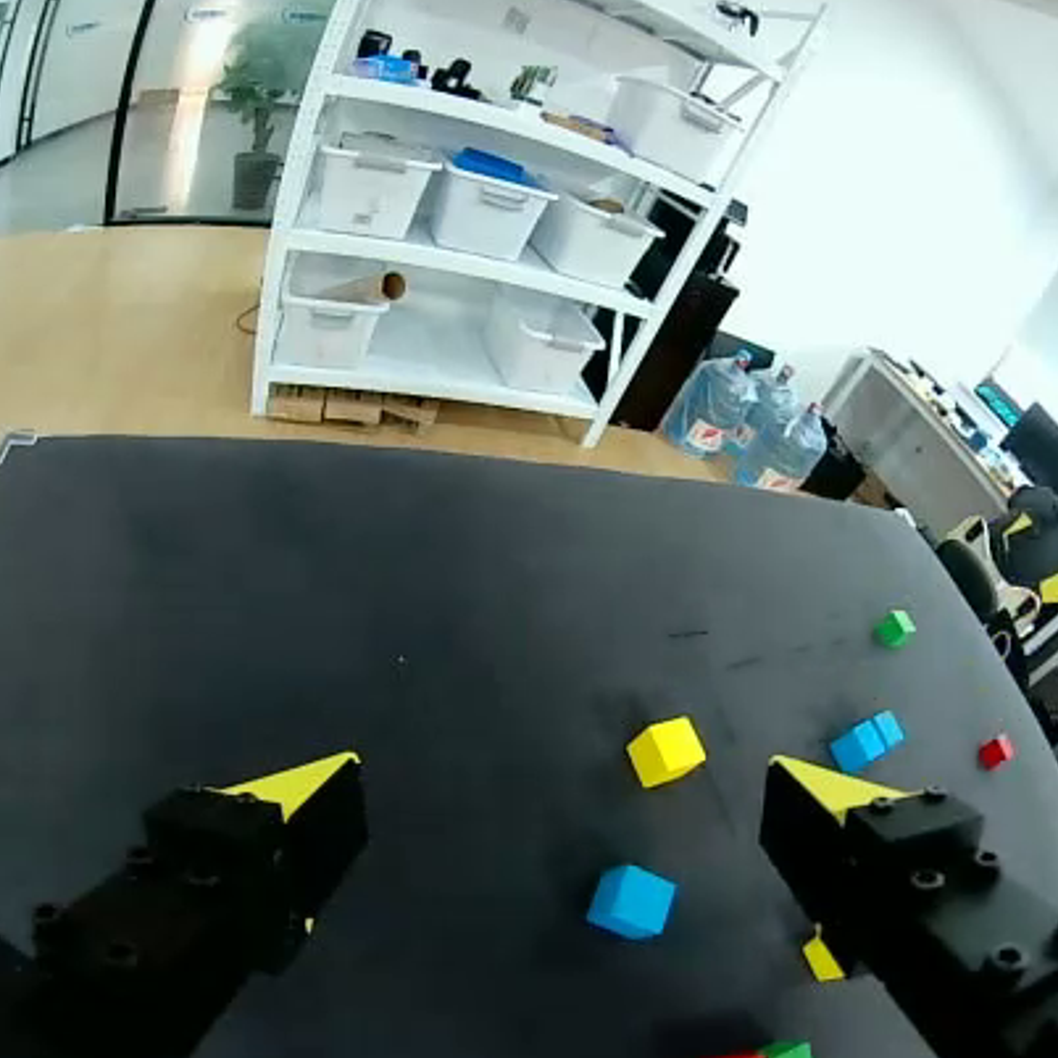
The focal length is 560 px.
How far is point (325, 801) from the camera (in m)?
0.085
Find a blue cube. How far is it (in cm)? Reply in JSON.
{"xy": [632, 898], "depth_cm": 23.2}
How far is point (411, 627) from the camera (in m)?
0.321
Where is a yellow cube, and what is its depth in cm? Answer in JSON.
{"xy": [669, 748], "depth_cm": 30.2}
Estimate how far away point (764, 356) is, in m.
2.334
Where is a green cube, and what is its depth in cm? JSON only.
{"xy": [896, 627], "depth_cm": 51.7}
